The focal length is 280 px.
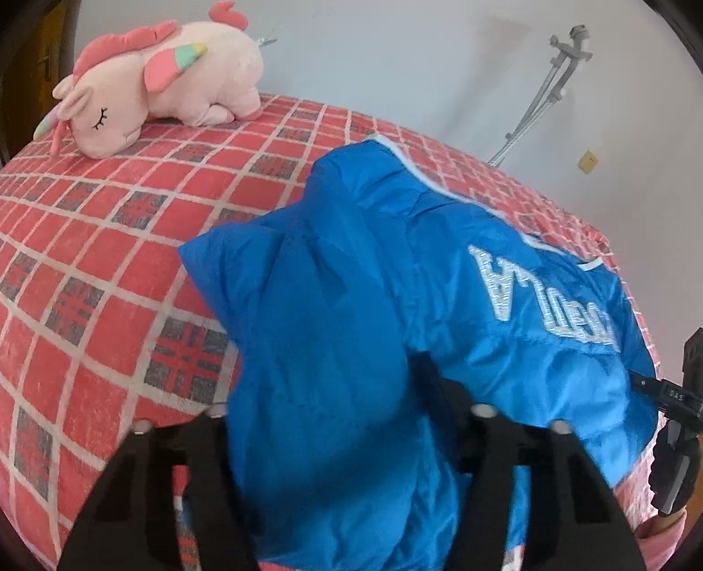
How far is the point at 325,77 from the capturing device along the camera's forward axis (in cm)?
67.8

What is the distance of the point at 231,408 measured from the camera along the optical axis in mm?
80

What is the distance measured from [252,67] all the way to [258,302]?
33.0 cm

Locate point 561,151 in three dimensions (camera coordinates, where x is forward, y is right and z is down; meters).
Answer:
(0.719, 0.764, -0.495)

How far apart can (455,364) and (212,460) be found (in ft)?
0.386

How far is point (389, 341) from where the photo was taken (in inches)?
4.41

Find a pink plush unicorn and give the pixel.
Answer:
(166,81)

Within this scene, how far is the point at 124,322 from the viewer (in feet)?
0.389

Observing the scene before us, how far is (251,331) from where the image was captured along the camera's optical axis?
10.4 centimetres

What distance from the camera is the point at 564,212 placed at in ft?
1.675

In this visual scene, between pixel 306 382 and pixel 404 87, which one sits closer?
pixel 306 382

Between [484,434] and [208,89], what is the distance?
0.385 metres

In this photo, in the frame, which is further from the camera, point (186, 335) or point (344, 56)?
point (344, 56)

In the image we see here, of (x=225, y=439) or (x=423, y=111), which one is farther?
(x=423, y=111)

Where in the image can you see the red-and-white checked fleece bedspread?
(103, 266)

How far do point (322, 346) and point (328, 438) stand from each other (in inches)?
1.33

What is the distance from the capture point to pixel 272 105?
36.8cm

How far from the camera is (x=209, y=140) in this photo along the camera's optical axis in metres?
0.254

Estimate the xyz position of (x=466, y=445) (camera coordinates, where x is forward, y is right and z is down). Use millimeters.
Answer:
(65, 33, 45)

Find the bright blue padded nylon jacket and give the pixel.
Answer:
(396,311)
